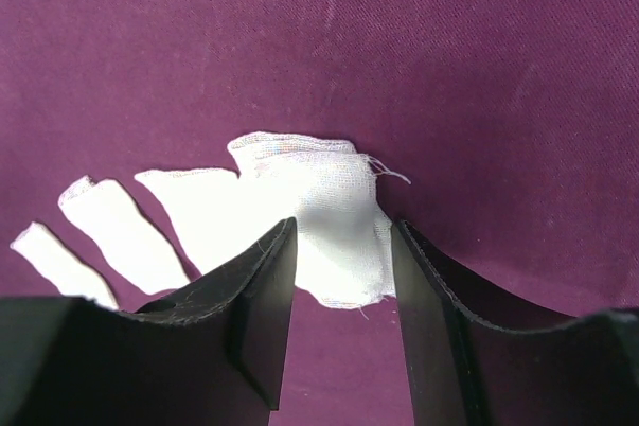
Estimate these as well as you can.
To lose sight of the cloth at (477, 45) as quickly as possible by panning, which way should the camera go, left or right?
left
Moving the cloth at (477, 45) the least distance sideways to touch a side border, which border, right or left, would it touch?
right
